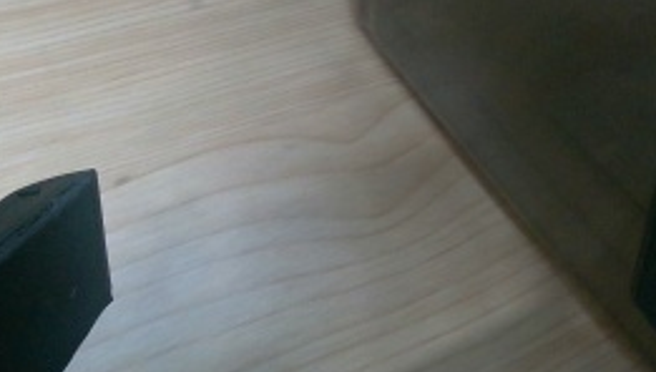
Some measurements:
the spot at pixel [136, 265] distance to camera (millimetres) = 140
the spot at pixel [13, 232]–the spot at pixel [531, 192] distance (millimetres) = 113
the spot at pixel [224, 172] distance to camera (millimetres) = 155
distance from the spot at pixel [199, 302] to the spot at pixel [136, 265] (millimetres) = 20
